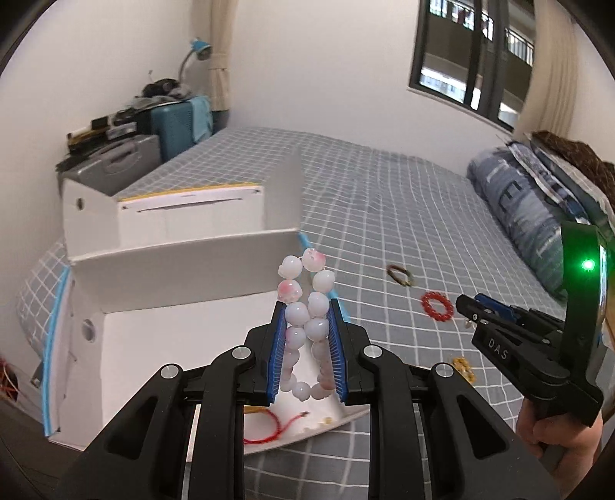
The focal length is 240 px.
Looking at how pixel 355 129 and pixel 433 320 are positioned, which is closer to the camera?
pixel 433 320

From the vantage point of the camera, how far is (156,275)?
26.7 cm

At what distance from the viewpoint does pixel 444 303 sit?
409 mm

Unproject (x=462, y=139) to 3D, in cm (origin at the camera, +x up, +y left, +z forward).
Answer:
(61.0, -84.9, 96.5)

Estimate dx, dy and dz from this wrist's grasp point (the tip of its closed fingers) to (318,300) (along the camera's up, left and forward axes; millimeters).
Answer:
(10, -7, -12)

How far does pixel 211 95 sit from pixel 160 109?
0.332m

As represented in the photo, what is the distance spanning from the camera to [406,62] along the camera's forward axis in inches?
32.10

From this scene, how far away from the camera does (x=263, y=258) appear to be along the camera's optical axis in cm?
31.7

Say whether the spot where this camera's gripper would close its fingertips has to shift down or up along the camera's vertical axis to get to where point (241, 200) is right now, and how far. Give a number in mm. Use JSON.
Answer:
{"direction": "up", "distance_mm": 147}

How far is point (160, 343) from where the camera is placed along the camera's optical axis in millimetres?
267

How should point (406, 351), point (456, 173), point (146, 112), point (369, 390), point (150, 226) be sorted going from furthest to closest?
1. point (456, 173)
2. point (146, 112)
3. point (150, 226)
4. point (406, 351)
5. point (369, 390)

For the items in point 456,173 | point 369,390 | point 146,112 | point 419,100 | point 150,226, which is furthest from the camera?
point 456,173

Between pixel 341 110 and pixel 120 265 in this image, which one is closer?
pixel 120 265

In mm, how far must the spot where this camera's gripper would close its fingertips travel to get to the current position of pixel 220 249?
188

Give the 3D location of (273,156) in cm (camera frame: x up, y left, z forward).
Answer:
(40.7, 13.8, 94.1)

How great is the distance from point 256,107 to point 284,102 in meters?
0.165

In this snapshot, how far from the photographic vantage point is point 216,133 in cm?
107.6

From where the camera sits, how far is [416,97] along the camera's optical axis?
3.005ft

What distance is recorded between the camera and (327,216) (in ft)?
2.042

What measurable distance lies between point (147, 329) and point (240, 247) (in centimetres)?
19.2

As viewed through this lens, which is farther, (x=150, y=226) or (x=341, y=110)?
(x=341, y=110)

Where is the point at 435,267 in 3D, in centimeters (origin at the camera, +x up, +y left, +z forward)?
(-3.7, -31.1, 50.7)

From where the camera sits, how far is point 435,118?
3.116ft

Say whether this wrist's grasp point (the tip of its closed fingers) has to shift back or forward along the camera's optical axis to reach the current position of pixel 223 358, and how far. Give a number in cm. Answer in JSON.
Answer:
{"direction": "back", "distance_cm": 5.9}

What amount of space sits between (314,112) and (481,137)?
0.943 metres

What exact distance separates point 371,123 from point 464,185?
1.918 feet

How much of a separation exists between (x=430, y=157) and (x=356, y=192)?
2.165 ft
